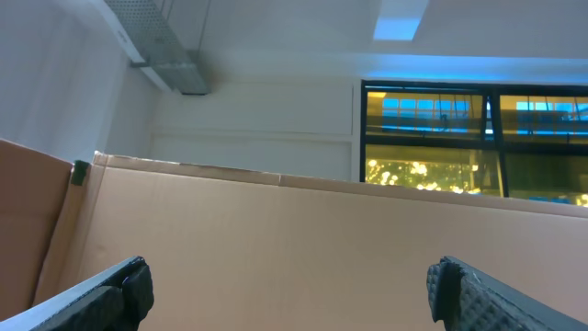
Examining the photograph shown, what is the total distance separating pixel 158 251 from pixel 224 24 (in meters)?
2.141

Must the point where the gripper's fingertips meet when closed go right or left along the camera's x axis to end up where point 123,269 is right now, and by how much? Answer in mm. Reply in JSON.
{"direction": "left", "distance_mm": 47}

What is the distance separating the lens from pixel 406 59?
221.9 centimetres

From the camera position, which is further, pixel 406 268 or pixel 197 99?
pixel 197 99

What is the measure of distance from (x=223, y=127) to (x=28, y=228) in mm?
1941

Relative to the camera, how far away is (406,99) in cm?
245.6

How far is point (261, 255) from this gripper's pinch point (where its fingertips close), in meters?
0.686

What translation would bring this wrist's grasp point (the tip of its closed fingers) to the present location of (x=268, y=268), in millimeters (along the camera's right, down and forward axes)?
(-64, 221, 645)

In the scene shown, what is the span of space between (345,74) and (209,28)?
46.23 inches

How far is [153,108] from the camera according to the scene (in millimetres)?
2611

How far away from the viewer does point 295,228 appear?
0.765m

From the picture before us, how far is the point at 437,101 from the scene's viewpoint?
2.421 meters

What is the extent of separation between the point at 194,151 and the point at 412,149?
176.6 centimetres

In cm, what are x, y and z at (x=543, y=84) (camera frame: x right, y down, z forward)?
(189.6, -62.6, 225.0)

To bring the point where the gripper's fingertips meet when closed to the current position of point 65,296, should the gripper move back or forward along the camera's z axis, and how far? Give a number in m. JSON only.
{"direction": "back", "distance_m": 0.029}

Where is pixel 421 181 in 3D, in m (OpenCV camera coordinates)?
(0.976, 0.119, 2.299)

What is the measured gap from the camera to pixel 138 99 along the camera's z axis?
7.927ft

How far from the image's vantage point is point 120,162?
80.8 centimetres

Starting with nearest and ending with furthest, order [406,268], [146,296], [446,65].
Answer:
[146,296], [406,268], [446,65]

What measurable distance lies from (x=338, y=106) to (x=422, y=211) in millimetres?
1817

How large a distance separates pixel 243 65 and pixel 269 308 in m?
2.195

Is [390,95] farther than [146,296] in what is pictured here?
Yes

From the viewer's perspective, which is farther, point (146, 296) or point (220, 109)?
point (220, 109)

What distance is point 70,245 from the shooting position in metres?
0.718

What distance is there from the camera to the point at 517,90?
2323mm

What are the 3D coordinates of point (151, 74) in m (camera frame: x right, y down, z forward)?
(-1.171, -0.743, 2.414)

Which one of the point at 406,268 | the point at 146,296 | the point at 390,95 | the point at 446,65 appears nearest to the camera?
the point at 146,296
